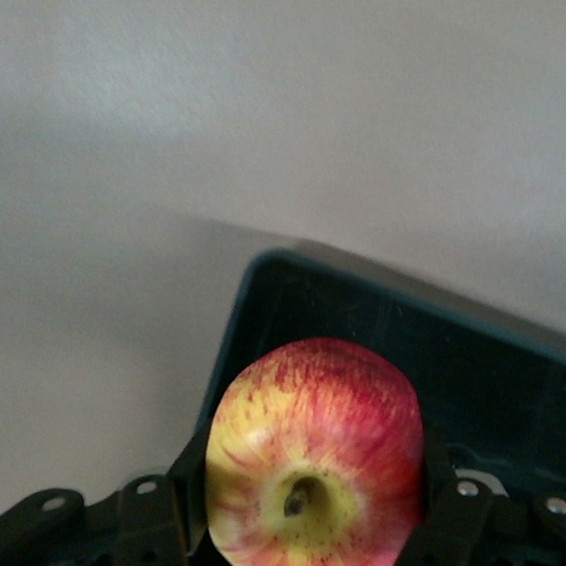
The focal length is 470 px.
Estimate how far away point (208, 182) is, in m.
0.285
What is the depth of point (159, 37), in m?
0.267
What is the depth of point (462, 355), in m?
0.302
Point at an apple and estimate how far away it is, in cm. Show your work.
Position in the image: (317, 454)
Edges: (205, 451), (422, 451)
Span in the image = 422 - 205 = 217 px
Real span ~ 5.9 cm
Depth = focal length * real span / span in the image = 470 * 5.9 / 217 = 12.8 cm
